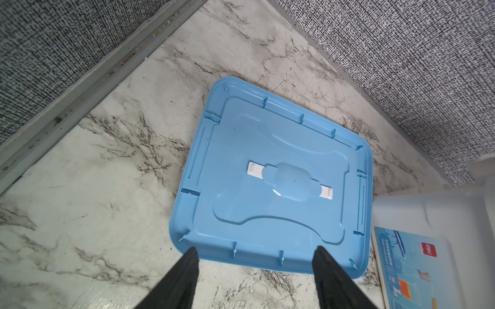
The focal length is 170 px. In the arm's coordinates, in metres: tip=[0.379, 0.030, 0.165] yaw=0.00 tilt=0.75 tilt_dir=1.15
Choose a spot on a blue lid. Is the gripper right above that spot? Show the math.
Blue lid: pixel (275, 193)
Where the gripper would land: (212, 222)
Error right in the picture ≈ 0.098 m
Error up in the picture ≈ 0.037 m
Picture right, in the arm's axes = (cos(yaw), sin(yaw)) = (cos(0.00), sin(0.00)) = (1.000, 0.000)
Picture up, in the arm's axes = (-sin(yaw), cos(yaw)) = (0.000, 1.000)
Move = error right × picture right + error up × picture up = 0.098 × (1.000, 0.000) + 0.037 × (0.000, 1.000) = (0.098, 0.037) m
Target = tip + move = (0.379, 0.030) + (0.098, 0.037) = (0.477, 0.067) m
Length of the move = √(0.098² + 0.037²) = 0.105 m
Lined up (within 0.02 m)? 0.105 ≥ 0.02, so no
